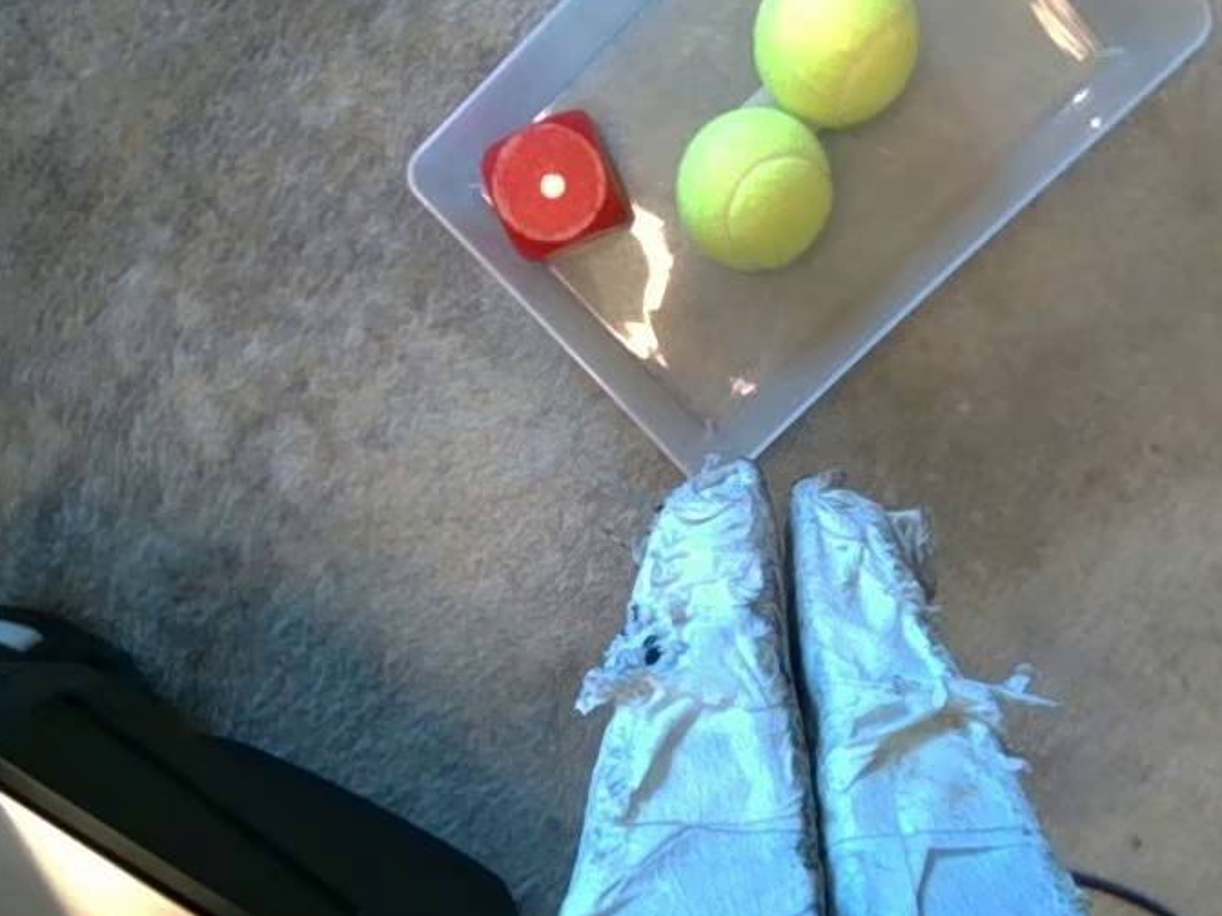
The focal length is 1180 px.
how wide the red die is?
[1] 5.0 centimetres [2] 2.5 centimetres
[1]
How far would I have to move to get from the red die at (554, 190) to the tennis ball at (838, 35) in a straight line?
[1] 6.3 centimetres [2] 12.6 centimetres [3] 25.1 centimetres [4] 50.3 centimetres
[2]
